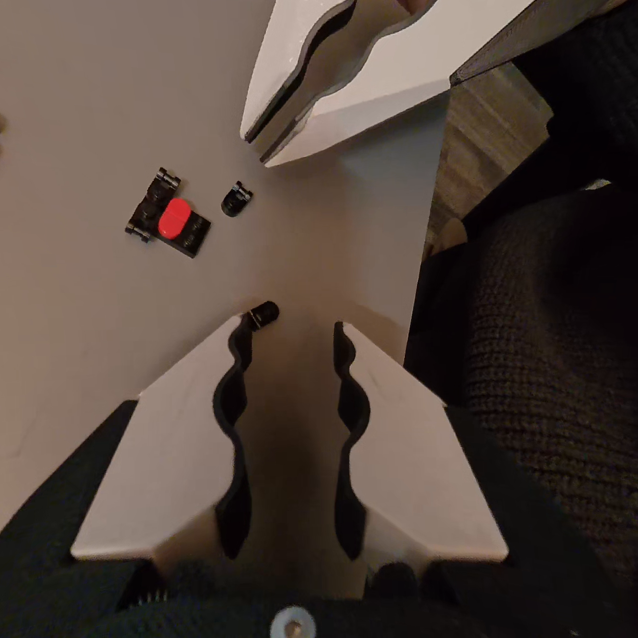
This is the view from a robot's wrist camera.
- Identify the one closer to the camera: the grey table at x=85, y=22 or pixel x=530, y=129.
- It's the grey table at x=85, y=22.
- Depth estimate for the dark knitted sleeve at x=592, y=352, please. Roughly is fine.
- Maybe 0.17 m.
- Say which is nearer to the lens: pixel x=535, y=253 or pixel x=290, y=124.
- The closer one is pixel x=290, y=124.
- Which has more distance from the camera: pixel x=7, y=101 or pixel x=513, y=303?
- I think pixel x=513, y=303.
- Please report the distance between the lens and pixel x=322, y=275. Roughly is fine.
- 0.18 m from the camera.
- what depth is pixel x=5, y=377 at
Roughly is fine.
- Depth: 0.11 m.
